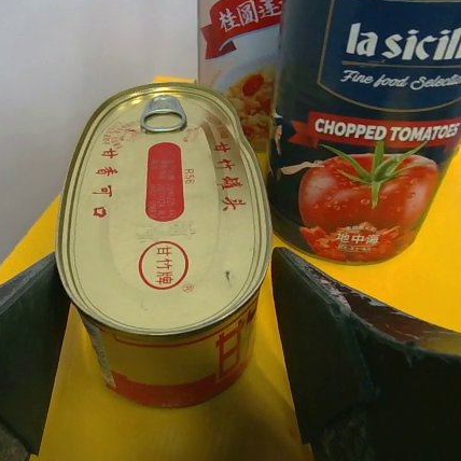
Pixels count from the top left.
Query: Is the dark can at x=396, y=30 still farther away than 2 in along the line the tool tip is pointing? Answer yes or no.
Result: no
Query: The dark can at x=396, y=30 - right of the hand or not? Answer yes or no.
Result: yes
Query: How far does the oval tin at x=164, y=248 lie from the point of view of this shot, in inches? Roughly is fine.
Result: 4 in
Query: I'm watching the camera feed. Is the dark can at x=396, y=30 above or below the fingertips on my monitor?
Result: above
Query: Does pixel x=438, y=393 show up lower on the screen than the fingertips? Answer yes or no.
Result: yes
